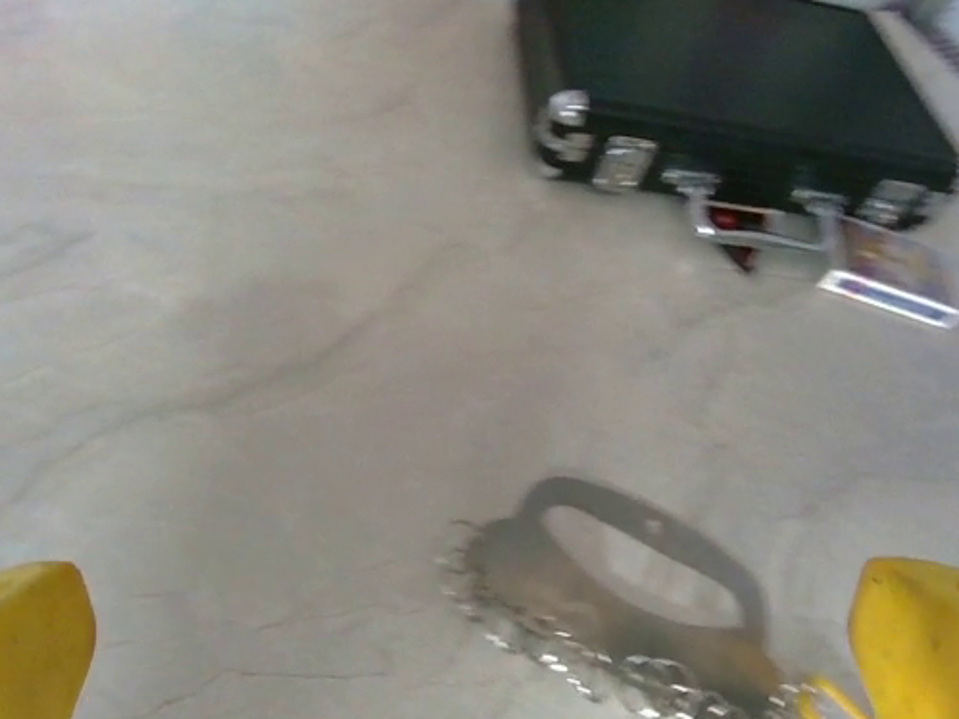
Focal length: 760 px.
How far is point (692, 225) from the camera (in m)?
0.50
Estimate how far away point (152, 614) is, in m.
0.29
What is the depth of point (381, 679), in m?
0.30
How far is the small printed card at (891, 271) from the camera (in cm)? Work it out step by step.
Physical span ≈ 8.0 cm
Opposite edges: (837, 253), (950, 291)
Apparent span = sqrt((950 - 837)^2 + (291 - 253)^2) = 119 px
Depth = focal length * physical span / apparent span = 760 * 8.0 / 119 = 51.1 cm
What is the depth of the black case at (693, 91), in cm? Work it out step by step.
Physical span ≈ 30.5 cm
Opposite edges: (519, 53), (953, 148)
Apparent span = sqrt((953 - 519)^2 + (148 - 53)^2) = 444 px
Depth = focal length * physical span / apparent span = 760 * 30.5 / 444 = 52.2 cm
